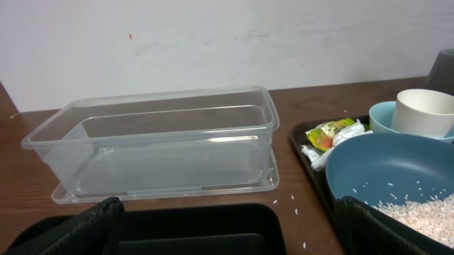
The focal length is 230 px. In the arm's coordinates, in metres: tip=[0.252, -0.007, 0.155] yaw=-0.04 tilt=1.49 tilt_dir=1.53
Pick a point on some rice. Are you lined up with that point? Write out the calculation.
Rice: pixel (428, 217)
Spot straight below the gripper: below the picture
Error right in the picture ≈ 0.216 m
Error up in the picture ≈ 0.104 m
Picture right, in the arm's axes = (cos(yaw), sin(yaw)) = (cos(-0.04), sin(-0.04)) = (0.999, -0.040)
Picture up, in the arm's axes = (-sin(yaw), cos(yaw)) = (0.040, 0.999)
Move = error right × picture right + error up × picture up = 0.216 × (0.999, -0.040) + 0.104 × (0.040, 0.999) = (0.220, 0.095) m
Goal = tip + move = (0.252, -0.007) + (0.220, 0.095) = (0.472, 0.088) m
Length of the move = √(0.220² + 0.095²) = 0.240 m
Lined up (within 0.02 m)? 0.240 ≥ 0.02, so no
